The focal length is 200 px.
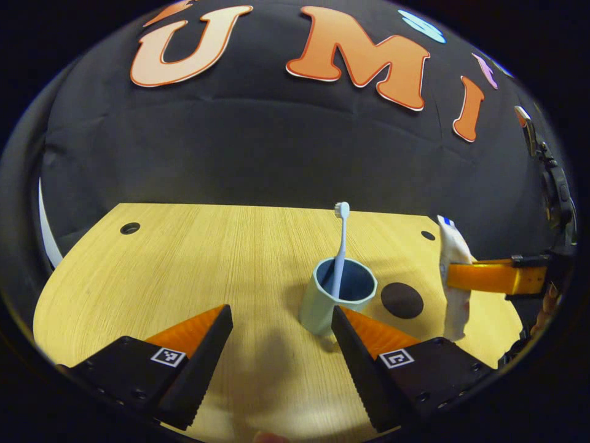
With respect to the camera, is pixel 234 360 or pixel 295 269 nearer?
pixel 234 360

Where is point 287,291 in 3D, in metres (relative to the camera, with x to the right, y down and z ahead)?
(-0.011, 0.138, 0.319)

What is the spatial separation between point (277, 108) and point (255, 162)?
16.4 cm

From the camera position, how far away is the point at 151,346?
0.058m

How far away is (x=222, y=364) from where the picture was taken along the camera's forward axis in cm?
17.6

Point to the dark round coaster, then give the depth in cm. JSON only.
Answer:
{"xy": [402, 300], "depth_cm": 32.0}

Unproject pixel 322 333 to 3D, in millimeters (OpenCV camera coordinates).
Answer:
(43, 179, 236)

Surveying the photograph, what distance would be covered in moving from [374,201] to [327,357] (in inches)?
21.11

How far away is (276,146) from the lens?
448 mm

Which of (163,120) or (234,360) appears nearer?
(234,360)

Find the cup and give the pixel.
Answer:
(335, 295)

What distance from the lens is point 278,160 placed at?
1.565 ft

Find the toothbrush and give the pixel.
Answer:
[341,246]

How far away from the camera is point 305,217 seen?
1.839 ft

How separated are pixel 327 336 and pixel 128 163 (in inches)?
25.51

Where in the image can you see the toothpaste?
(457, 309)

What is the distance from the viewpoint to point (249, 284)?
320 mm

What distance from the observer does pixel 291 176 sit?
1.684 feet

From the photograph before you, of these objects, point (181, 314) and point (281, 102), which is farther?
point (281, 102)

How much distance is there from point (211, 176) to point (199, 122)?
6.58 inches

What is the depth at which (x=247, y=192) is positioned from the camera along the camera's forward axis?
527mm
